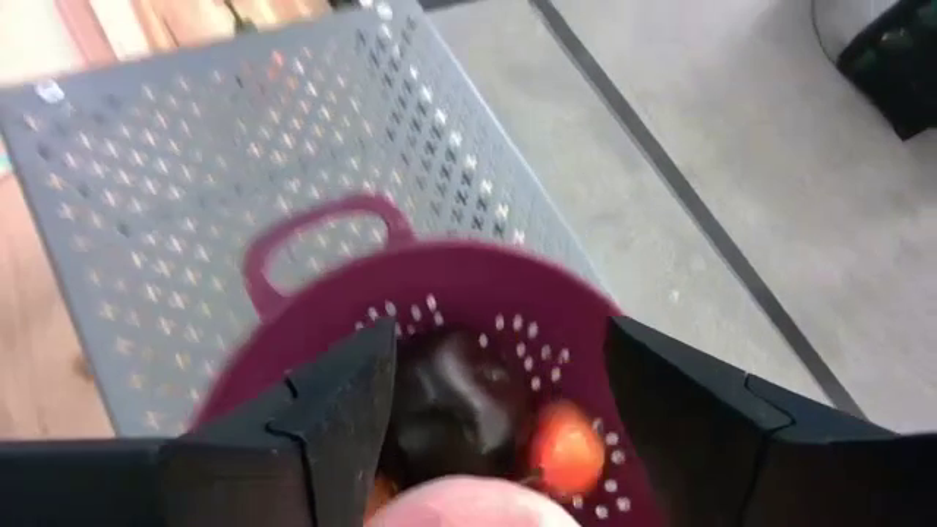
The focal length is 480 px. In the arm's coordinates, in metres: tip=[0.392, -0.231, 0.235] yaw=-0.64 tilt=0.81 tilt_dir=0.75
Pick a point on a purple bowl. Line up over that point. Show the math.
Purple bowl: at (441, 294)
Spot straight below the gripper: (474, 379)
Error right in the picture ≈ -0.011 m
Error up in the picture ≈ 0.028 m
Picture right, in the arm's axes = (cos(yaw), sin(yaw)) = (cos(-0.64), sin(-0.64)) = (0.802, -0.597)
Picture up, in the arm's axes = (-sin(yaw), cos(yaw)) = (0.597, 0.802)
Move = error right * picture right + error up * picture up = -0.011 * (0.802, -0.597) + 0.028 * (0.597, 0.802) = (0.008, 0.029) m
Target = tip + move = (0.392, -0.231) + (0.008, 0.029) = (0.400, -0.202) m
Length of the move = sqrt(0.008^2 + 0.029^2) = 0.030 m
Already lined up (within 0.02 m)? 0.030 >= 0.02, so no
